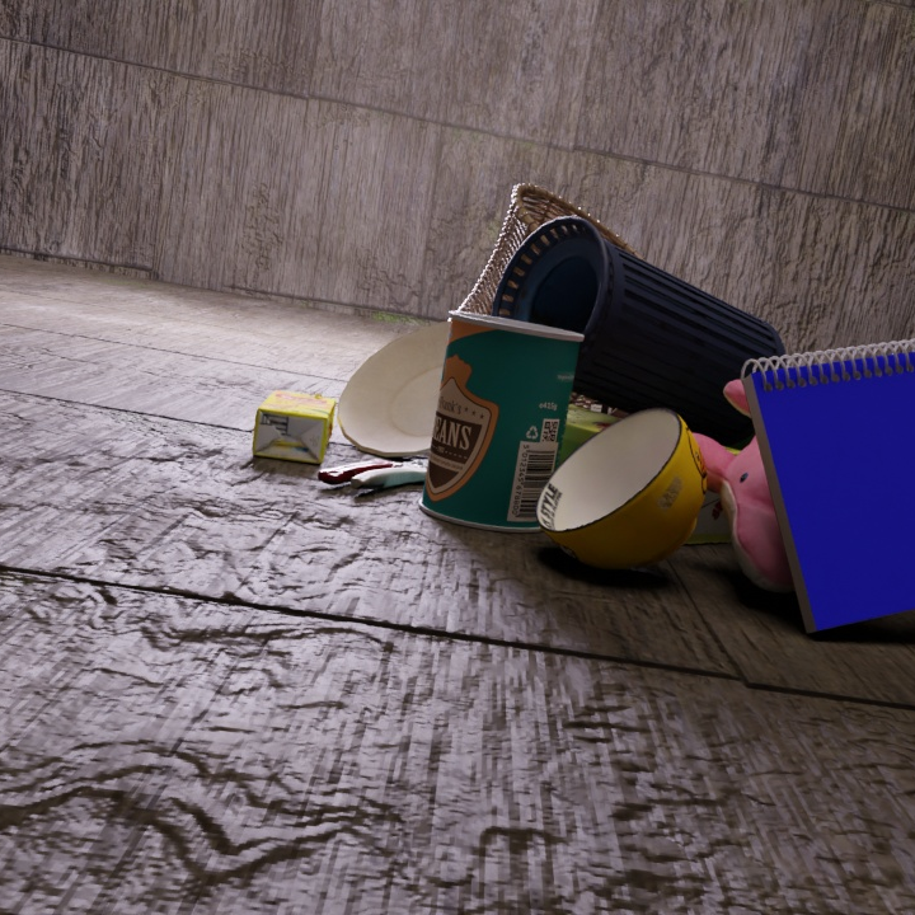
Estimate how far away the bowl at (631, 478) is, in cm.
77.4
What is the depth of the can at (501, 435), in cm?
85.8
